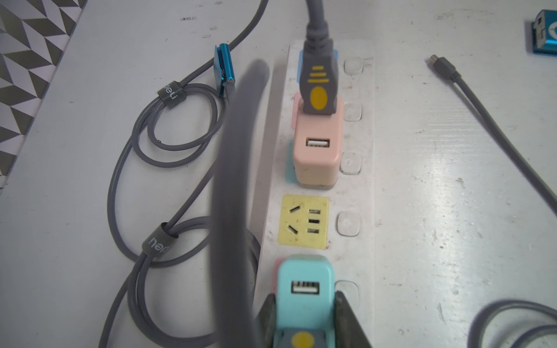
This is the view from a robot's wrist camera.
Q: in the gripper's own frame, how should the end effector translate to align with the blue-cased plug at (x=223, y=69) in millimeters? 70 millimeters to the left, then 98 millimeters up
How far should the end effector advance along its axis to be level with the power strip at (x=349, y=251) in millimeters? roughly 33 millimeters
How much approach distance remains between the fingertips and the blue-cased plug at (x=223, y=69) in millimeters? roughly 155 millimeters
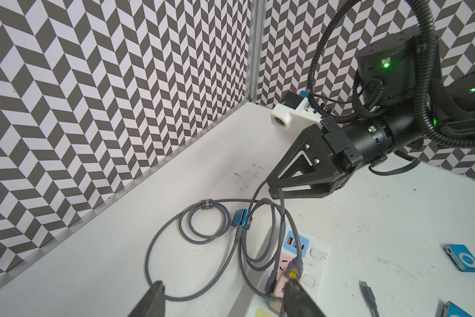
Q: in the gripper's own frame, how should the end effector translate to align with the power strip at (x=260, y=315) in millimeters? 56 millimeters to the right, then 193 millimeters down
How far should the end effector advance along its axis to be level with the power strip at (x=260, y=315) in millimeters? roughly 98 millimeters
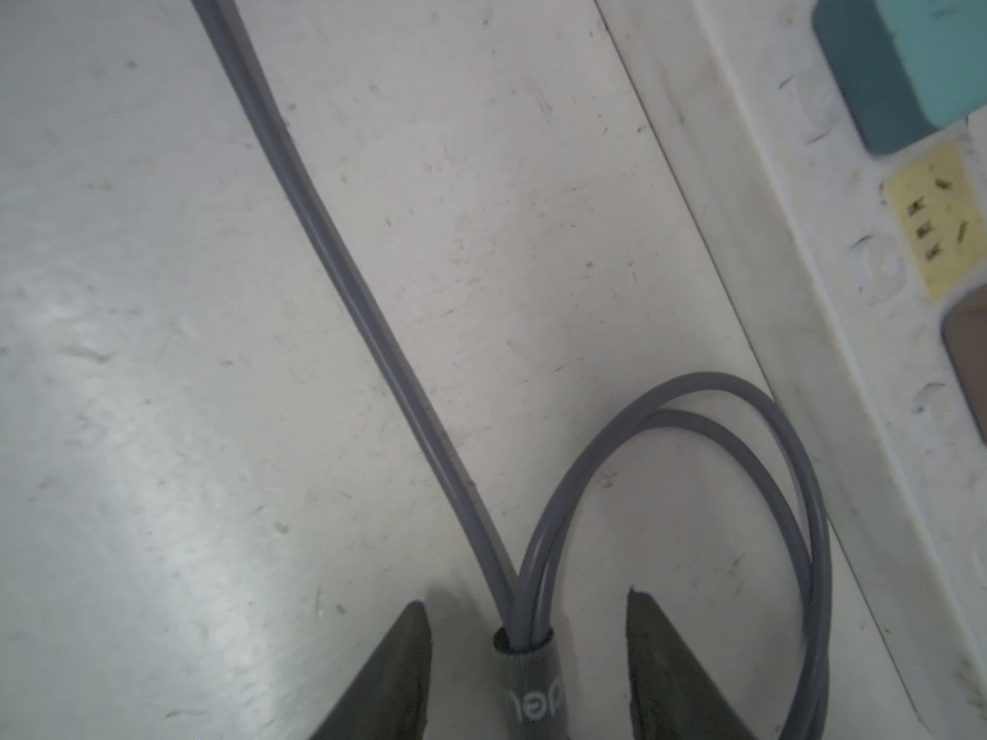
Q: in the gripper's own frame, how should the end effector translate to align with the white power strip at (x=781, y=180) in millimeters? 65 millimeters to the right, then 84 millimeters up
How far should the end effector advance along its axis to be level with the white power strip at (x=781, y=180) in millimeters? roughly 53 millimeters
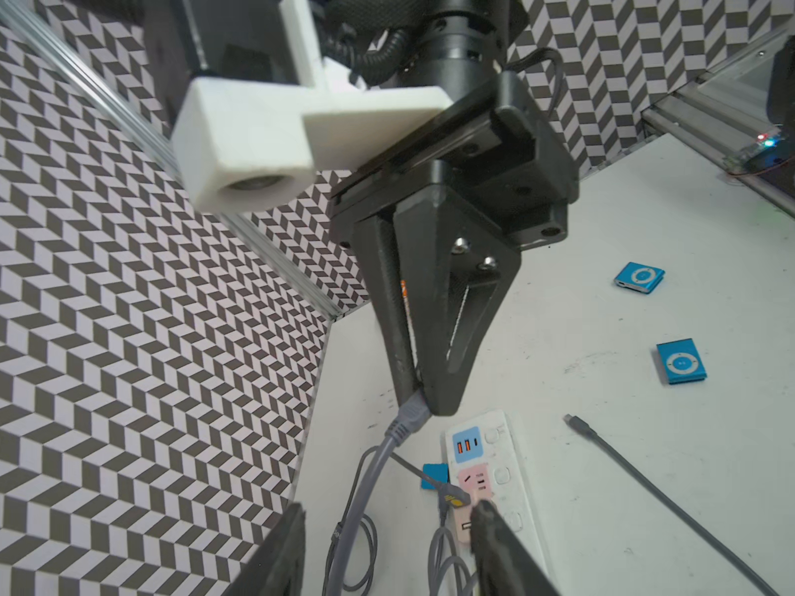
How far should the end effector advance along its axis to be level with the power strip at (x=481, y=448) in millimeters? roughly 213 millimeters
